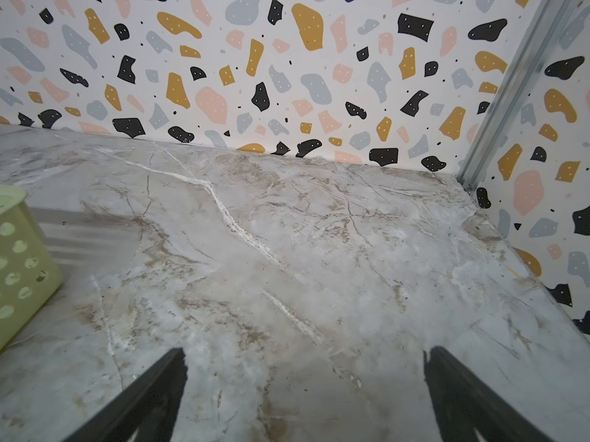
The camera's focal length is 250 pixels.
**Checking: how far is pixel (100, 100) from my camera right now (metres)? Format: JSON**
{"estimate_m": 0.472}

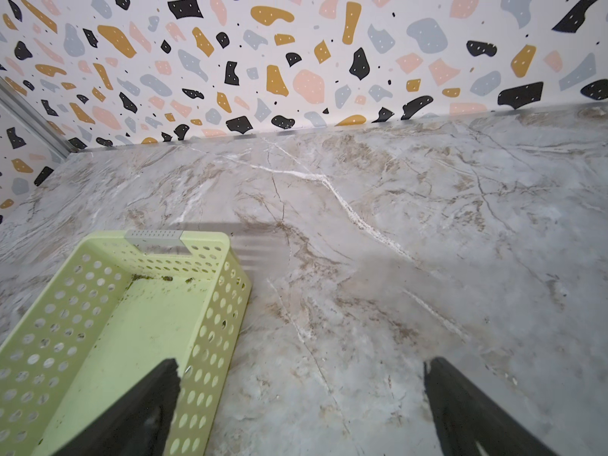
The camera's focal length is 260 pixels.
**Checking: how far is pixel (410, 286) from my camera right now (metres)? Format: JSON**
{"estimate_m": 0.272}

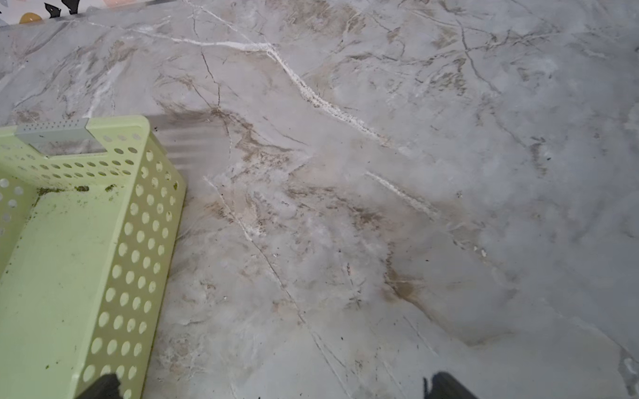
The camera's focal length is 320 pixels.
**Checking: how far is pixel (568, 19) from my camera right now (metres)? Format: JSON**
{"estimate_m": 0.337}

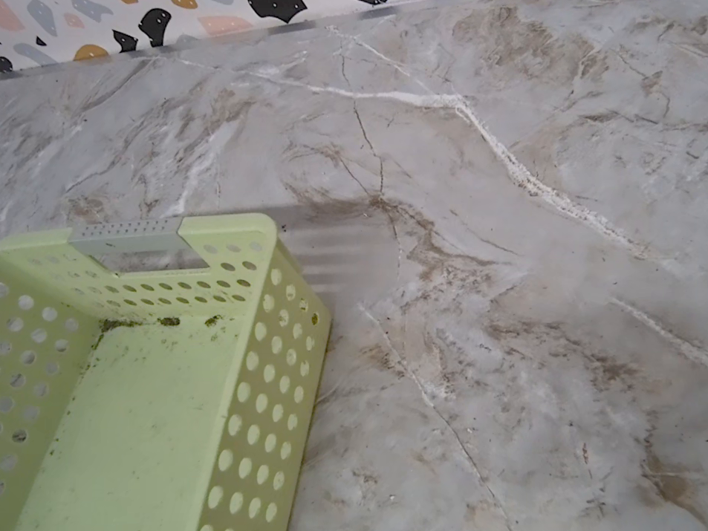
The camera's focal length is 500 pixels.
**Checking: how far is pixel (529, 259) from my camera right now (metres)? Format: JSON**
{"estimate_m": 0.295}

